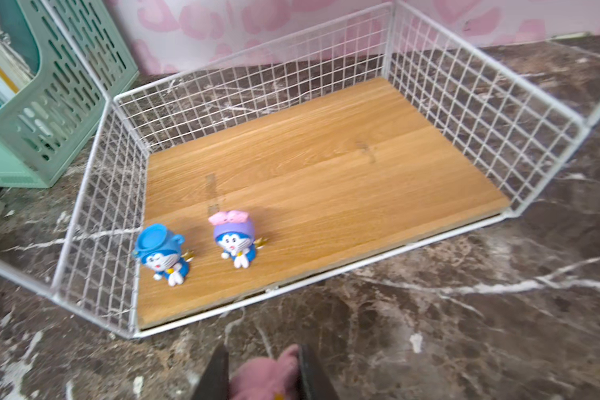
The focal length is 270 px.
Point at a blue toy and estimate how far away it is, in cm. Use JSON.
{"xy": [156, 248], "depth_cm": 18.3}
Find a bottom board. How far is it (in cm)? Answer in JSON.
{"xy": [347, 179], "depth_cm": 23.7}
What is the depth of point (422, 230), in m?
0.196
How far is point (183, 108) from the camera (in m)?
0.385
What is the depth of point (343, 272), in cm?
20.3
